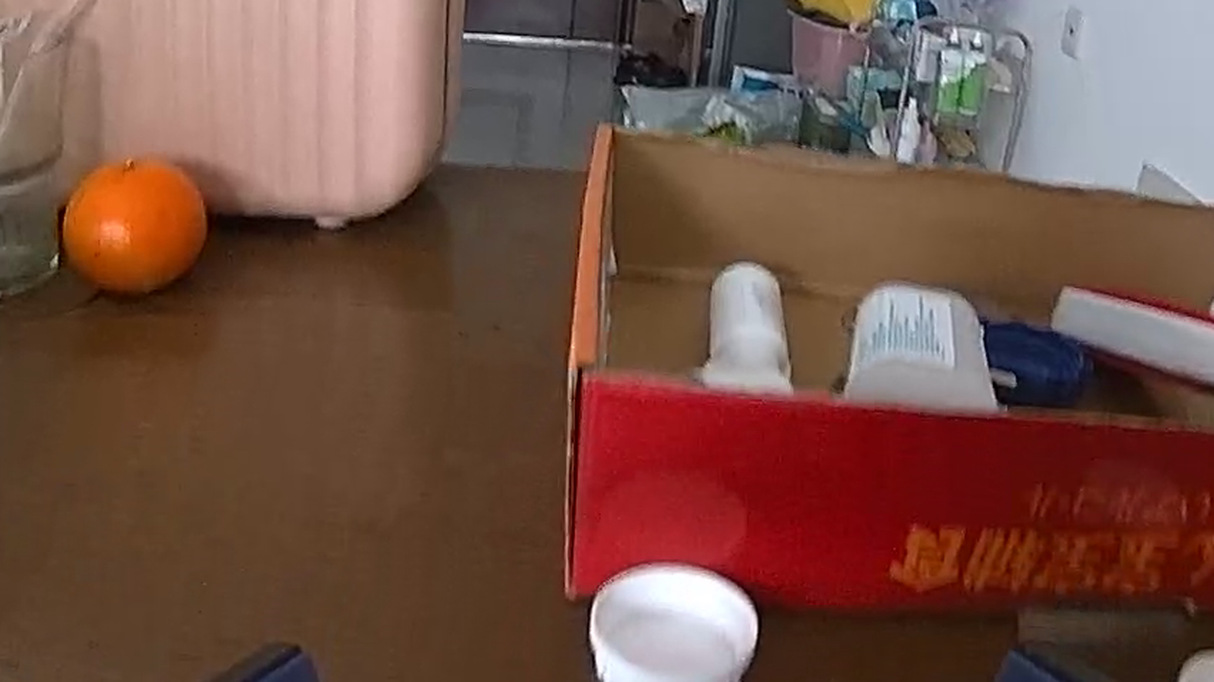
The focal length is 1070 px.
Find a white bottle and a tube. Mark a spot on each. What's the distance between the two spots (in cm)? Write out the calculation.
White bottle: pixel (746, 327), depth: about 35.6 cm
Tube: pixel (919, 343), depth: about 29.2 cm
Offset across the image: about 4.4 cm
Depth offset = 35.6 - 29.2 = 6.4 cm
Distance = sqrt(offset across the image^2 + depth offset^2) = sqrt(4.4^2 + 6.4^2) = 7.8 cm
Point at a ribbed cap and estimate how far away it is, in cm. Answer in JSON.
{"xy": [672, 637], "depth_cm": 25.6}
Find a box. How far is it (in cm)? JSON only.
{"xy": [970, 512], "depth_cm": 26.9}
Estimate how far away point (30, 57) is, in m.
0.399
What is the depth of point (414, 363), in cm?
39.3
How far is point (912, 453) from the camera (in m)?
0.259
